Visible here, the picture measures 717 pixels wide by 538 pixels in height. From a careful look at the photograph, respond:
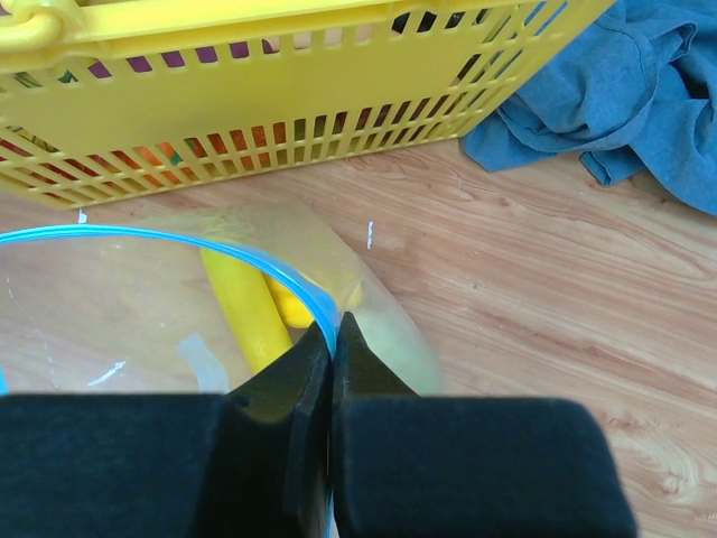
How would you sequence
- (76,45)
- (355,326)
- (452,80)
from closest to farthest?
(355,326)
(76,45)
(452,80)

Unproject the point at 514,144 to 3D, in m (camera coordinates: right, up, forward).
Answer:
(0.148, 0.113, 0.402)

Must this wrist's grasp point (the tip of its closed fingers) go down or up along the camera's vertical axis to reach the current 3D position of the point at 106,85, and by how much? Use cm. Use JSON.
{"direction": "up", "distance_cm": 10.6}

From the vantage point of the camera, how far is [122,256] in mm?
374

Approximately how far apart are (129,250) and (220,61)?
0.230 m

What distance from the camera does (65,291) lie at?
363mm

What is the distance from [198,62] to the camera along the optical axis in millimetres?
206

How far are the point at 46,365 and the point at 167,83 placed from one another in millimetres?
269

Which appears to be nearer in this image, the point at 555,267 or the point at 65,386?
the point at 65,386

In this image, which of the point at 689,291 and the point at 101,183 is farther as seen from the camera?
the point at 689,291

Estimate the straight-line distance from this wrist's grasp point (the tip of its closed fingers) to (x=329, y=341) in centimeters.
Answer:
3.5

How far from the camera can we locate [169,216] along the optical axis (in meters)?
0.381

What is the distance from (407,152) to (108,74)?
0.273 m

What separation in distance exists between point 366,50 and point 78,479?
0.792 feet

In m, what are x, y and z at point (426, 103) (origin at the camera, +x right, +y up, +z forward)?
(0.053, 0.121, 0.324)

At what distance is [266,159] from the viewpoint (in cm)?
36.2

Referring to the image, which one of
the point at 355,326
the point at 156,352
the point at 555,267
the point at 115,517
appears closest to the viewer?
the point at 115,517

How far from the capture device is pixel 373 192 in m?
0.410

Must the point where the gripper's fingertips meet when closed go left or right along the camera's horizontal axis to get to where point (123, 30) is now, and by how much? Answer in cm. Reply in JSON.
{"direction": "left", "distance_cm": 8.1}

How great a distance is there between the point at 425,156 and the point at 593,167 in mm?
172

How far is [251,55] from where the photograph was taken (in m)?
0.209

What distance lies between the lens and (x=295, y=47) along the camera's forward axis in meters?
0.219

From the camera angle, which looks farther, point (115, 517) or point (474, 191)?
point (474, 191)

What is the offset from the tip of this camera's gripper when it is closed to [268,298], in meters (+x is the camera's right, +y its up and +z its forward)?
(-0.056, -0.004, 0.163)

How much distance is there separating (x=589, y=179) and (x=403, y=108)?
229 millimetres

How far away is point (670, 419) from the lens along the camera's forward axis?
39.7 centimetres

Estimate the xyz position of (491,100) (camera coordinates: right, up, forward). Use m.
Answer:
(0.107, 0.130, 0.340)
